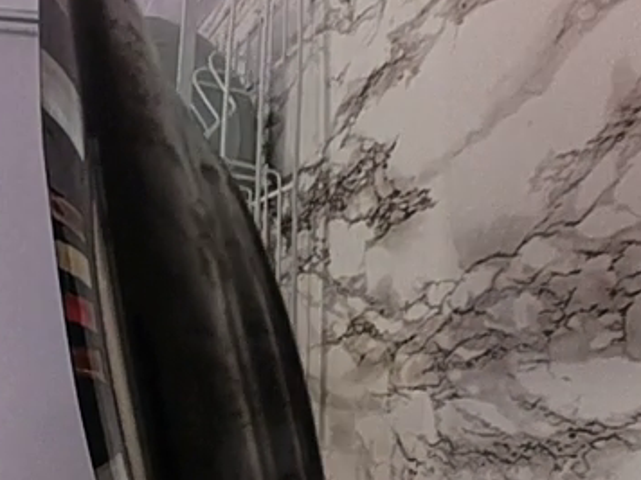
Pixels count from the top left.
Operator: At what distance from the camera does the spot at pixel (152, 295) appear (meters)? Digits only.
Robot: 0.069
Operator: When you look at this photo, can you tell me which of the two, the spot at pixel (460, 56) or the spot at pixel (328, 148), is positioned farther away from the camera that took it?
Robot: spot at pixel (328, 148)
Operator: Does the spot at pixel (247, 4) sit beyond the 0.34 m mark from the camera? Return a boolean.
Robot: true
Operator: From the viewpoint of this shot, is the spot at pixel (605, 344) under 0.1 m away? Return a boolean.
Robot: false
